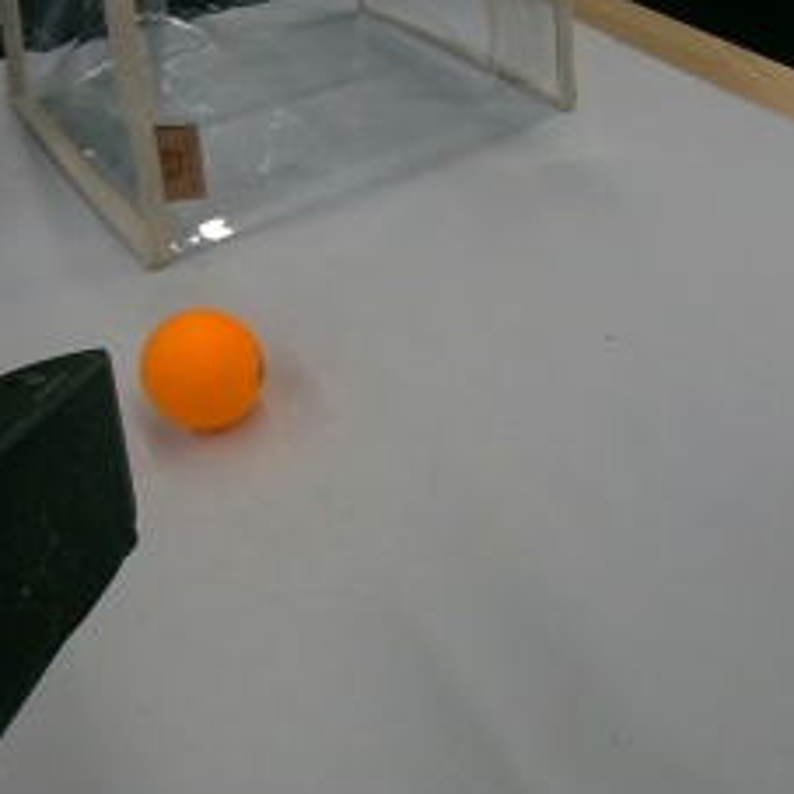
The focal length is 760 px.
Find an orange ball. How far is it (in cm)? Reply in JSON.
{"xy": [201, 351], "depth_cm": 24.1}
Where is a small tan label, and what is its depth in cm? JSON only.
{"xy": [180, 152], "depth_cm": 31.2}
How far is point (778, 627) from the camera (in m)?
0.208
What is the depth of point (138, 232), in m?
0.340
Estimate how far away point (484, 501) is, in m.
0.241
